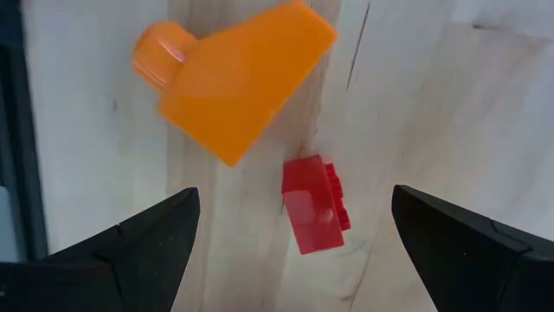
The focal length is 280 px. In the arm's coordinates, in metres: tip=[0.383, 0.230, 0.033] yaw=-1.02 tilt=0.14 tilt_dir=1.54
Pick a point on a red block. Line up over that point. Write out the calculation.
Red block: at (312, 189)
Spot straight below the gripper: (303, 197)
Error right in the image ≈ 0.003 m
Error up in the image ≈ 0.004 m
Image right, in the arm's axes = (cos(yaw), sin(yaw)) = (cos(-1.02), sin(-1.02)) = (0.523, -0.852)
Image up, in the arm's axes = (-sin(yaw), cos(yaw)) = (0.852, 0.523)
Move = error right × image right + error up × image up = 0.003 × (0.523, -0.852) + 0.004 × (0.852, 0.523) = (0.005, 0.000) m
Target = tip + move = (0.383, 0.230) + (0.005, 0.000) = (0.388, 0.230) m
Distance to move = √(0.005² + 0.000²) = 0.005 m
Already lined up (within 0.02 m)? 0.005 < 0.02, so yes
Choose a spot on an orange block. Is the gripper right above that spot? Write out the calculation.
Orange block: at (228, 76)
Spot straight below the gripper: (303, 197)
Error right in the image ≈ -0.029 m
Error up in the image ≈ 0.047 m
Image right, in the arm's axes = (cos(yaw), sin(yaw)) = (cos(-1.02), sin(-1.02)) = (0.523, -0.852)
Image up, in the arm's axes = (-sin(yaw), cos(yaw)) = (0.852, 0.523)
Move = error right × image right + error up × image up = -0.029 × (0.523, -0.852) + 0.047 × (0.852, 0.523) = (0.025, 0.049) m
Target = tip + move = (0.383, 0.230) + (0.025, 0.049) = (0.408, 0.279) m
Distance to move = √(0.025² + 0.049²) = 0.055 m
Lined up (within 0.02 m)? 0.055 ≥ 0.02, so no
